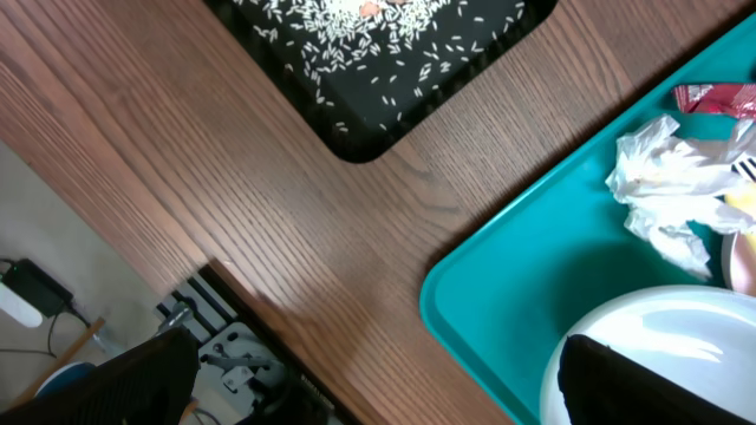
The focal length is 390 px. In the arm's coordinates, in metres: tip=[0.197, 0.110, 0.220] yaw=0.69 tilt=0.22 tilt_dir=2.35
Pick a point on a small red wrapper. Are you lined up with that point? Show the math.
Small red wrapper: at (728, 99)
Going straight down, the gripper lands at: (383, 188)
Gap right in the image ≈ 0.252 m
Gap up in the image ≈ 0.072 m
Image right, in the arm's axes = (cos(yaw), sin(yaw)) = (cos(0.69), sin(0.69)) = (0.771, 0.637)
Image up, in the arm's axes = (-sin(yaw), cos(yaw)) = (-0.637, 0.771)
Move = gap right * image right + gap up * image up = 0.252 * (0.771, 0.637) + 0.072 * (-0.637, 0.771) = (0.148, 0.216) m
Goal = tip + move = (0.197, 0.110) + (0.148, 0.216) = (0.345, 0.326) m
Length of the move = sqrt(0.148^2 + 0.216^2) = 0.262 m
Lined up (within 0.02 m)? 0.262 >= 0.02, so no
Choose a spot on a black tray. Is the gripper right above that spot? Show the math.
Black tray: at (358, 124)
Going straight down, the gripper lands at: (383, 188)
Gap right in the image ≈ -0.020 m
Gap up in the image ≈ 0.051 m
Image right, in the arm's axes = (cos(yaw), sin(yaw)) = (cos(0.69), sin(0.69)) = (0.771, 0.637)
Image up, in the arm's axes = (-sin(yaw), cos(yaw)) = (-0.637, 0.771)
Move = gap right * image right + gap up * image up = -0.020 * (0.771, 0.637) + 0.051 * (-0.637, 0.771) = (-0.048, 0.027) m
Goal = tip + move = (0.197, 0.110) + (-0.048, 0.027) = (0.149, 0.137) m
Length of the move = sqrt((-0.048)^2 + 0.027^2) = 0.055 m
Lined up (within 0.02 m)? 0.055 >= 0.02, so no
